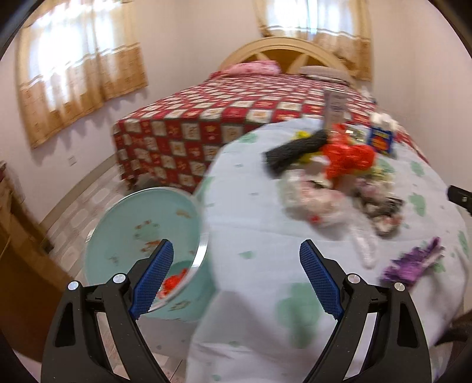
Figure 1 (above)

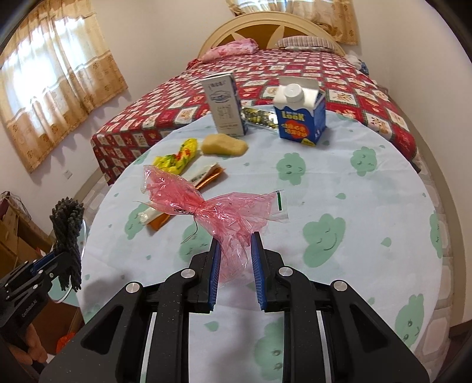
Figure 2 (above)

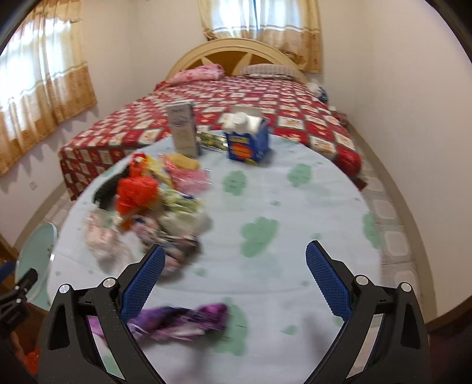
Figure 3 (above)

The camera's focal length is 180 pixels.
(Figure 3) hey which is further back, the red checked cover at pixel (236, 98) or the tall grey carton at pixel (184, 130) red checked cover
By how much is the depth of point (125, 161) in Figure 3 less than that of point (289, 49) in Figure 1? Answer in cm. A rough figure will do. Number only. 131
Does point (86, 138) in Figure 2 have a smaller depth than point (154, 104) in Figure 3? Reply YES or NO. NO
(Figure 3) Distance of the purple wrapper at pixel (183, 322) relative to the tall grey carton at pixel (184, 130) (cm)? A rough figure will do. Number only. 35
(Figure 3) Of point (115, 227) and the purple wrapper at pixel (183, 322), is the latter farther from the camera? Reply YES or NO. NO
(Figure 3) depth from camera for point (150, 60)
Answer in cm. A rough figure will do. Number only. 204
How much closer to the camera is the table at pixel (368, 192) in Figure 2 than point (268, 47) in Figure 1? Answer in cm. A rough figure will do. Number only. 161
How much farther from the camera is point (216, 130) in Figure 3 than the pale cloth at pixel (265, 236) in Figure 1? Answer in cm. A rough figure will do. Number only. 31
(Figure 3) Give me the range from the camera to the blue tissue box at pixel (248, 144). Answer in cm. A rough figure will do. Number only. 34
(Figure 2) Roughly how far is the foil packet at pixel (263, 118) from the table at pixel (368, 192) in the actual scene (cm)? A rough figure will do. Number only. 25
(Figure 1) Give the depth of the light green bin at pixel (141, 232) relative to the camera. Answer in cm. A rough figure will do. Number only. 34
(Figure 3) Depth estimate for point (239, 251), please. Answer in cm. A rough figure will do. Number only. 22
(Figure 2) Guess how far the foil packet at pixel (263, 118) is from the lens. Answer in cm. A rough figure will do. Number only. 35
